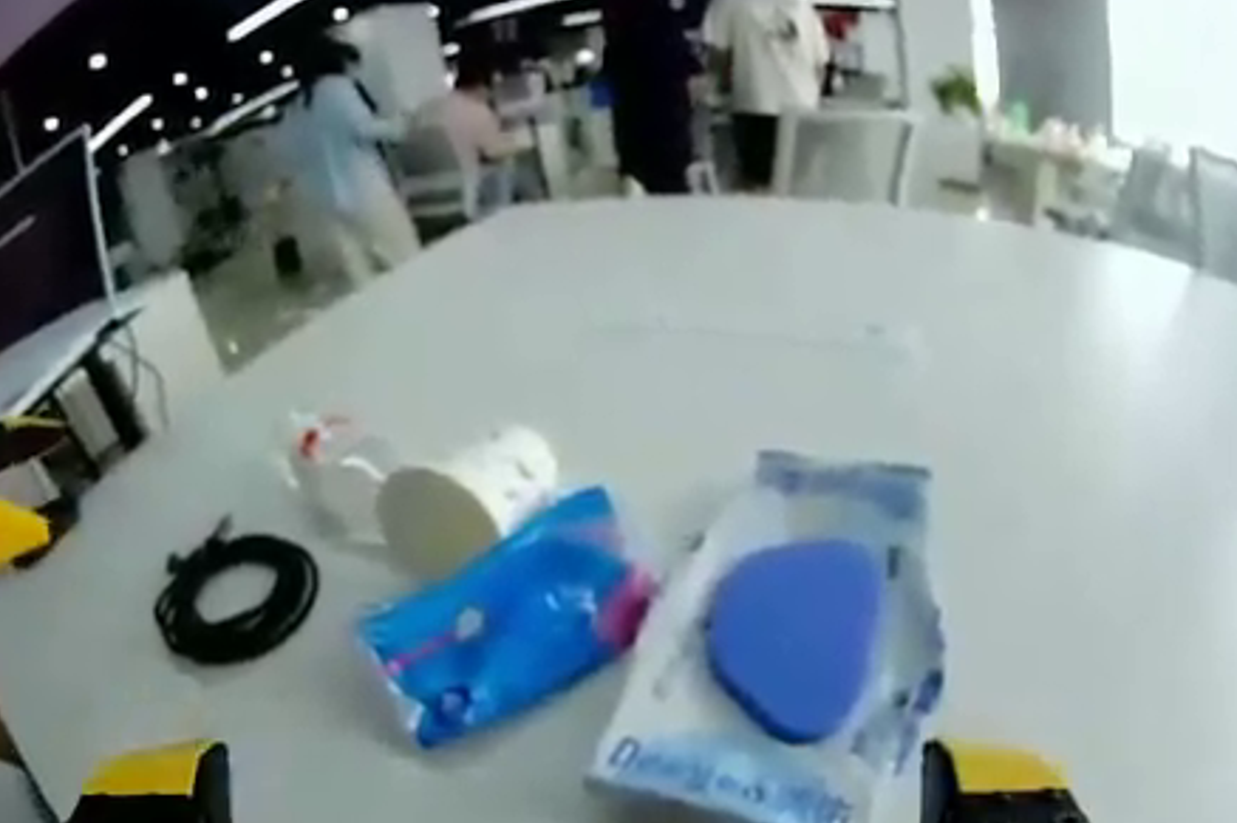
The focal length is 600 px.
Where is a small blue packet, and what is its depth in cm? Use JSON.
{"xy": [547, 606], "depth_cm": 25.8}
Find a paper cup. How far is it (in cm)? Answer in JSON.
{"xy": [448, 513], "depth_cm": 26.6}
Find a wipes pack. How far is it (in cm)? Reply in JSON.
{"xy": [779, 697], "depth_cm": 21.1}
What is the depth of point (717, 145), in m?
2.285
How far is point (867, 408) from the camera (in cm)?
37.5
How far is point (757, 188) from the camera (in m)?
2.272
